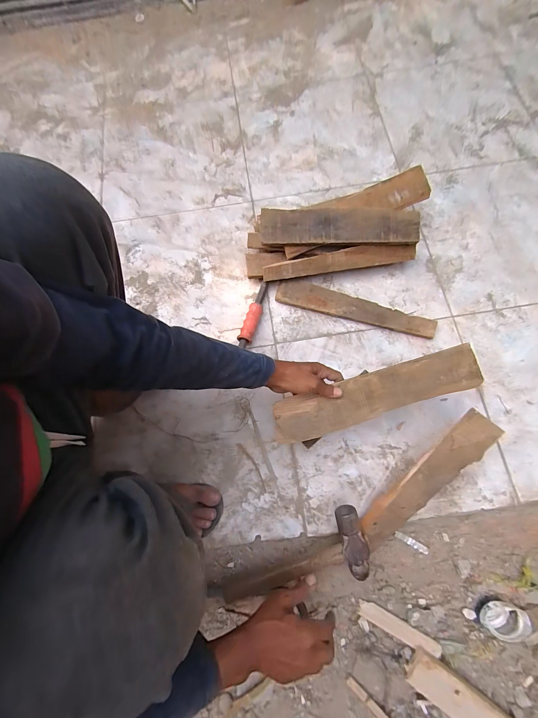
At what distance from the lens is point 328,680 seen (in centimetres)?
51.1

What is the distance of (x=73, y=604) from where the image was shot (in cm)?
15.2

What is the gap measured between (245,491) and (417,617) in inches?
15.23

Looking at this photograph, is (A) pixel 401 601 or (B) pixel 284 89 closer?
(A) pixel 401 601

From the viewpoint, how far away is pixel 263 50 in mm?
890

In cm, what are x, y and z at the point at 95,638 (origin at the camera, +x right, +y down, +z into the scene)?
(-9.4, 15.1, 15.2)

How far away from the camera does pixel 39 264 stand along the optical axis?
0.24 m

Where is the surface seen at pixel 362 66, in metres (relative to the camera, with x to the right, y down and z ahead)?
(0.287, -0.896, 0.859)

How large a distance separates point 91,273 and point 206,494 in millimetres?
416

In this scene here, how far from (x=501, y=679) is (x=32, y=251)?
952 mm

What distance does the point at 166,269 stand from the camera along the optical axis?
2.256 feet

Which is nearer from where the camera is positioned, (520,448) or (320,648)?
(320,648)

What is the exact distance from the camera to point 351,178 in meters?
0.74

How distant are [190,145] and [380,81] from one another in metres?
0.61

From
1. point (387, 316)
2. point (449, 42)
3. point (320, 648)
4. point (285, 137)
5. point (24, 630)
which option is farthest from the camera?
point (449, 42)

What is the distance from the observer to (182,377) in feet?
1.16

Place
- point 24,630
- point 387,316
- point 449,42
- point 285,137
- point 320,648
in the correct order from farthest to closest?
point 449,42, point 285,137, point 387,316, point 320,648, point 24,630

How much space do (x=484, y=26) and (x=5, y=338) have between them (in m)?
1.51

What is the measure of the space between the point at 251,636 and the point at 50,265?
1.573 ft

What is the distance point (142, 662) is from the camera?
15.8cm

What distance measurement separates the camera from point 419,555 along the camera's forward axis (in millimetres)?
525

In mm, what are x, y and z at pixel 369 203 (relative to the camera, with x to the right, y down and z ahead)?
(218, -337, 608)

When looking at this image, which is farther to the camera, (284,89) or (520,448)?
(284,89)
